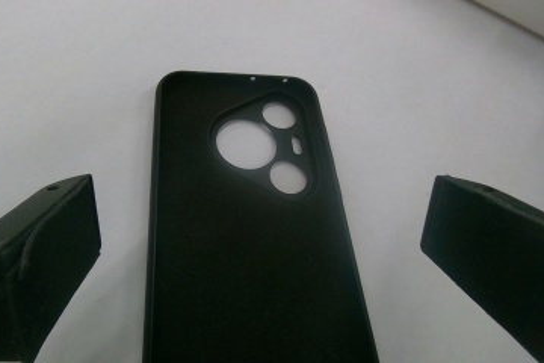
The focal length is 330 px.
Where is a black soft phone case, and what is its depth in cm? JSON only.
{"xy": [254, 295], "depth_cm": 12.2}
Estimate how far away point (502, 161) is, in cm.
17.7
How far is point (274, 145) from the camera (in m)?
0.159
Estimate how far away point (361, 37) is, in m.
0.211
